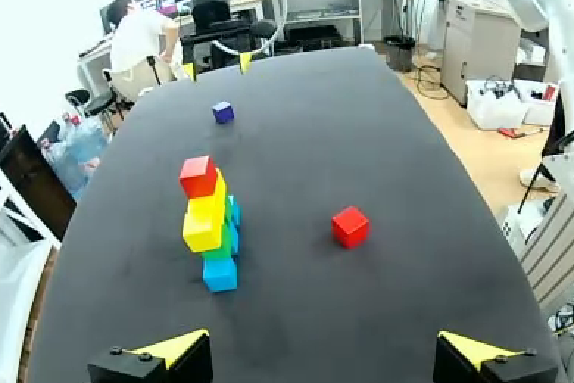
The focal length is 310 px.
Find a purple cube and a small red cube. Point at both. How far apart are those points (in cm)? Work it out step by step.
Purple cube: at (224, 114), depth ≈ 55.7 cm
Small red cube: at (352, 224), depth ≈ 34.8 cm
Difference in the image plane ≈ 30.9 cm
Depth difference = 55.7 - 34.8 = 20.9 cm
Straight-line distance = sqrt(difference in the image plane^2 + depth difference^2) = sqrt(30.9^2 + 20.9^2) = 37.3 cm
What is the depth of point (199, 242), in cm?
28.7
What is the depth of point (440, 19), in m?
1.872
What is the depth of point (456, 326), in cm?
28.6
